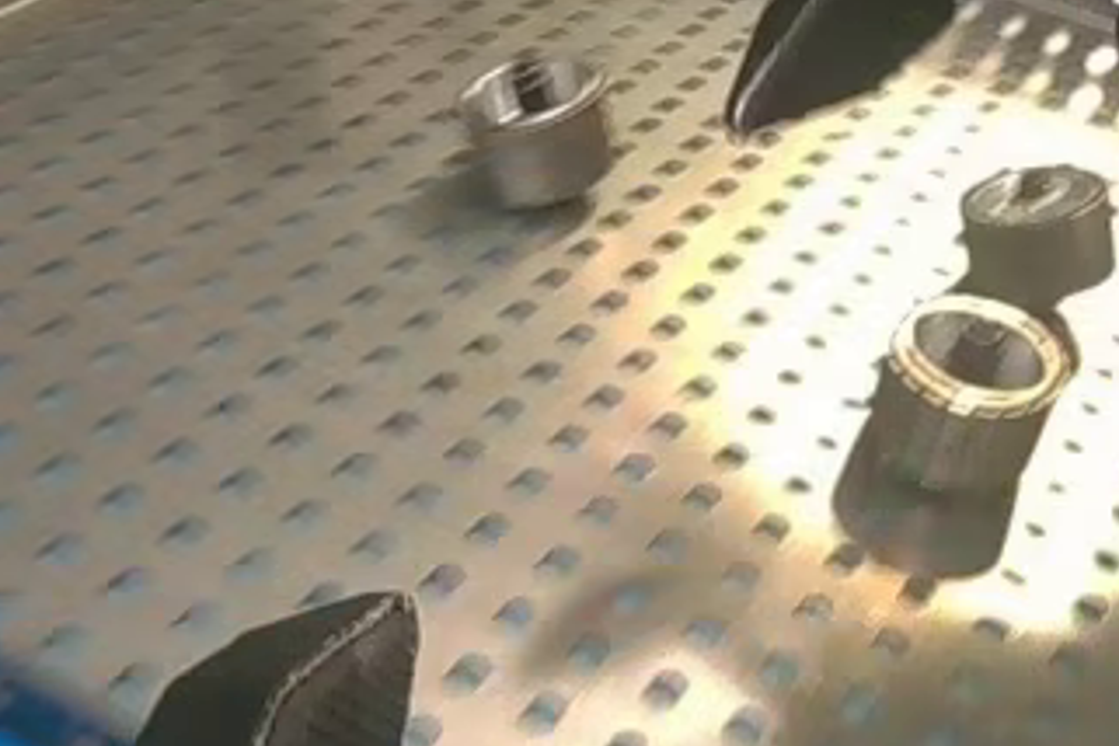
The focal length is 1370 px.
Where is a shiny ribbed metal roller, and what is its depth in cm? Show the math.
Pixel: (970, 385)
Opposite edges: (917, 485), (1006, 307)
Span in pixels = √((1006 - 917)² + (485 - 307)²) = 199 px
True span ≈ 3.8 cm
Distance from the camera = focal length · true span / span in pixels = 1370 · 3.8 / 199 = 26.2 cm
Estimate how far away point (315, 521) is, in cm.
24.2
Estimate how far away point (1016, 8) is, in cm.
42.6
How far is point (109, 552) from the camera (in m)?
0.230
